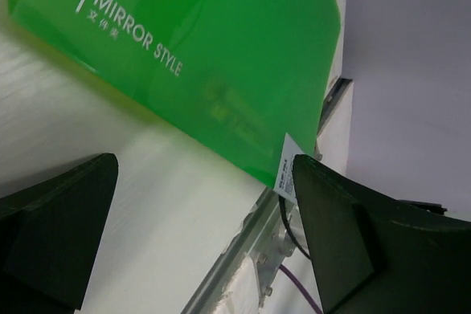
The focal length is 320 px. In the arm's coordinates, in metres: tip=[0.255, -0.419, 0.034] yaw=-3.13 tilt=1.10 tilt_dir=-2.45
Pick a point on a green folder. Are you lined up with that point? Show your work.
Green folder: pixel (198, 34)
Going straight down, the gripper lands at: (148, 145)
Gap right in the picture ≈ 0.028 m
Gap up in the picture ≈ 0.057 m
Picture right, in the arm's axes = (cos(yaw), sin(yaw)) = (cos(-3.13), sin(-3.13)) = (-1.000, -0.012)
Picture up, in the arm's axes = (-sin(yaw), cos(yaw)) = (0.012, -1.000)
Move = gap right × picture right + gap up × picture up = 0.028 × (-1.000, -0.012) + 0.057 × (0.012, -1.000) = (-0.027, -0.057) m
Target = tip + move = (0.255, -0.419) + (-0.027, -0.057) = (0.228, -0.476) m
Length of the move = √((-0.027)² + (-0.057)²) = 0.063 m
Lined up (within 0.02 m)? 0.063 ≥ 0.02, so no
